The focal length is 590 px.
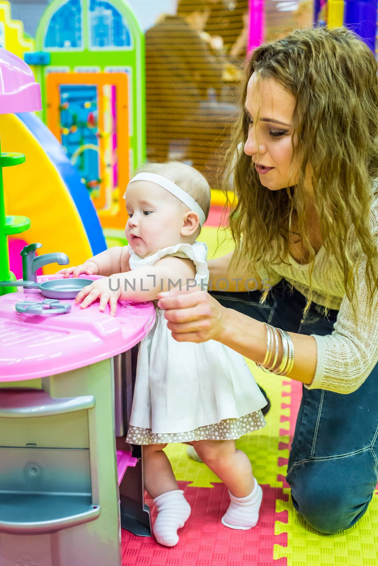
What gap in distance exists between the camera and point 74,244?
1.67 meters

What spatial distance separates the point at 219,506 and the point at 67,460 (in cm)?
45

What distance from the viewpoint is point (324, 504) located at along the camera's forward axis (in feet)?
3.55

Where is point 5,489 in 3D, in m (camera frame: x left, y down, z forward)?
(0.27, 0.30, 0.87)

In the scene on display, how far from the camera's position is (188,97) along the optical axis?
431 cm

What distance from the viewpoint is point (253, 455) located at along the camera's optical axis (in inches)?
53.7

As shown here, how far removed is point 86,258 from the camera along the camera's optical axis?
1664 millimetres

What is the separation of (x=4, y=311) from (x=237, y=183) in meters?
0.55

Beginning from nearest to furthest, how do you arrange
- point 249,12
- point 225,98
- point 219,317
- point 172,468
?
point 219,317 → point 172,468 → point 249,12 → point 225,98

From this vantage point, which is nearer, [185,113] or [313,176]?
[313,176]

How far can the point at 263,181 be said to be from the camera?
106 centimetres

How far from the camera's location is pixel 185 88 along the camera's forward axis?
4293 millimetres

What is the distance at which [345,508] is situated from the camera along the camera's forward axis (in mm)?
1090

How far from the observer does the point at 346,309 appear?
1.03 metres

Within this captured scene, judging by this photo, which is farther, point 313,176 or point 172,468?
point 172,468

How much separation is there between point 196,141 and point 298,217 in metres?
3.26

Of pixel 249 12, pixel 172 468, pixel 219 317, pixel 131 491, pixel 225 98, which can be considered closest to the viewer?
pixel 219 317

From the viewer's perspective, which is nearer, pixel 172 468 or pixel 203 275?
pixel 203 275

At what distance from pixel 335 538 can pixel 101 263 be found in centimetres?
69

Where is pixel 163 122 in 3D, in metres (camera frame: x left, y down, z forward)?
(0.19, -1.19, 4.36)

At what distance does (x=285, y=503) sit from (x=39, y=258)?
687mm

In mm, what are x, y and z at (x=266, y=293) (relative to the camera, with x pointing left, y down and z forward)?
(-176, 24, 1347)

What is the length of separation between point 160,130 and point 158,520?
365cm
